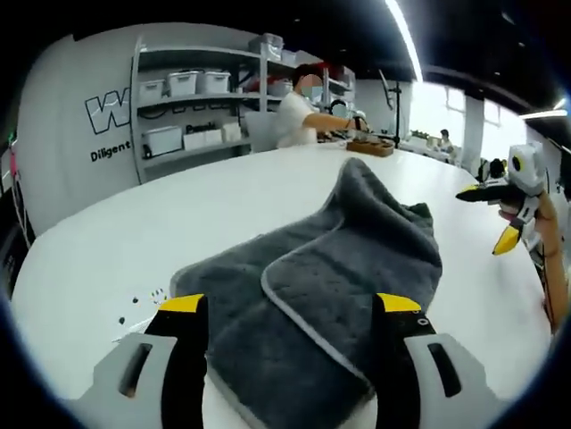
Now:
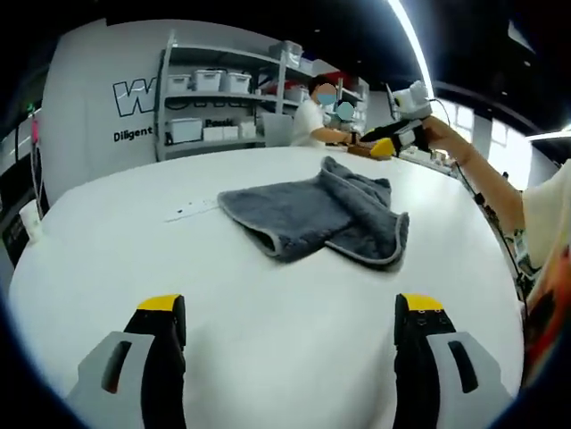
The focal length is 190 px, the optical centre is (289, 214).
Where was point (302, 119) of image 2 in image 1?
[288, 114]
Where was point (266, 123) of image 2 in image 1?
[250, 123]
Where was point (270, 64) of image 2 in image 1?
[250, 59]
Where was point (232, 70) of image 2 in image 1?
[209, 69]
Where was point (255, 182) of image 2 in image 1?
[233, 231]
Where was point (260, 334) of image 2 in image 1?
out of view
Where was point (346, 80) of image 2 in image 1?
[331, 70]
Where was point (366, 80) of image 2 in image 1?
[351, 69]
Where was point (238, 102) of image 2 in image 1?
[219, 103]
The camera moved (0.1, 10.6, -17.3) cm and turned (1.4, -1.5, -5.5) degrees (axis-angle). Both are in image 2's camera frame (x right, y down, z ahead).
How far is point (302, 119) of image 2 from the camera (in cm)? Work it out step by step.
Same point in image 1: (288, 114)
Lens distortion: too large to triangulate
Estimated depth ~ 131.4 cm
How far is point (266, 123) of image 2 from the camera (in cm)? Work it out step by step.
Same point in image 1: (250, 123)
Lens distortion: too large to triangulate
Estimated depth ~ 156.4 cm
